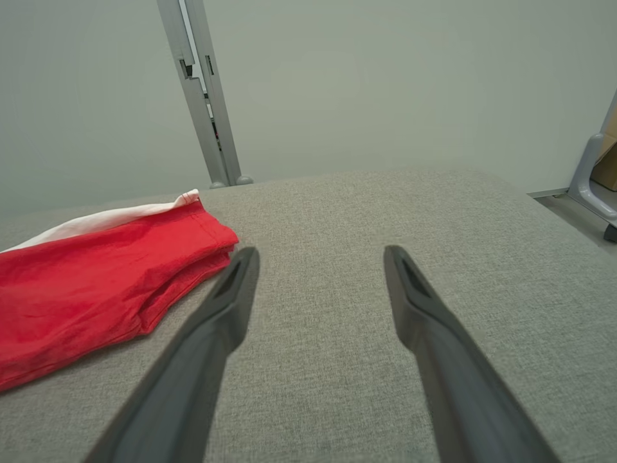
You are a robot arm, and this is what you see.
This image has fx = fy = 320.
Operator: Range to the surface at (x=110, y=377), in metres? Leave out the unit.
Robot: 0.19
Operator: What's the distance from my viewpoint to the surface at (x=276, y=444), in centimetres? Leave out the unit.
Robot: 16
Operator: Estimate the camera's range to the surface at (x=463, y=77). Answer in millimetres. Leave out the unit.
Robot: 577
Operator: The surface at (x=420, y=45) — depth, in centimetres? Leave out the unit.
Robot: 54
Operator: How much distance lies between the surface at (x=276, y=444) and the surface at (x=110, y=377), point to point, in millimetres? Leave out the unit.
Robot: 110
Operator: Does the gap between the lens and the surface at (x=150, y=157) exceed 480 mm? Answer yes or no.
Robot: Yes.
